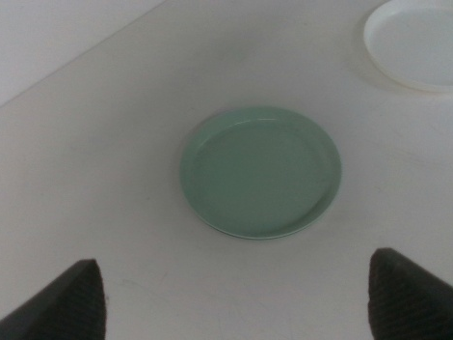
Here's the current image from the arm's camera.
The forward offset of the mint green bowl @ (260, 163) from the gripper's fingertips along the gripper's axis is 0.41 m.
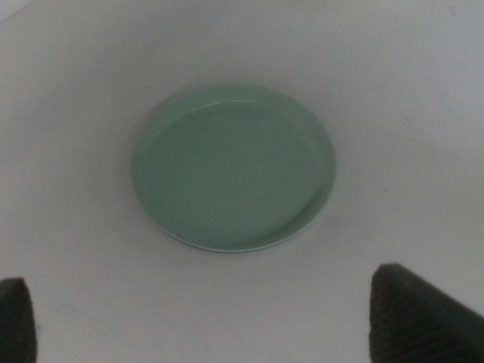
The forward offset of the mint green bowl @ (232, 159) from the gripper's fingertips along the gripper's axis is 0.40 m.
